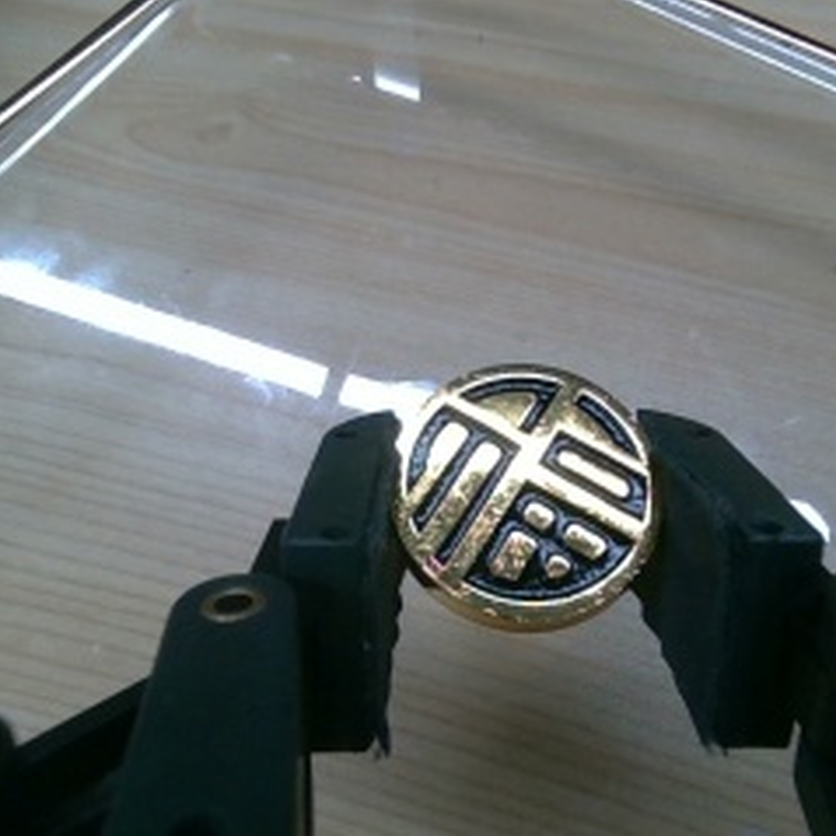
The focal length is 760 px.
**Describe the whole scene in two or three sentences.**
Two black gripper jaws hold a shiny, round gold object with black recessed areas and a raised character-like design. Behind it is a clear, glossy sheet or tray over a light wood-grain surface. Bright white reflections streak across the clear surface.

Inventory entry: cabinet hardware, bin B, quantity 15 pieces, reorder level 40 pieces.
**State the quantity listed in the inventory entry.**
15 pieces

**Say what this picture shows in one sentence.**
A black gripper holds a round gold-and-black object with a raised design between its two jaws, above a clear surface over wood grain.

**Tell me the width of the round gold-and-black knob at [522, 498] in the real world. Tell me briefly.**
That'd be about 0.029 metres.

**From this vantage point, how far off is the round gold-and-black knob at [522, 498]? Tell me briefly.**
About 0.085 metres from the camera.

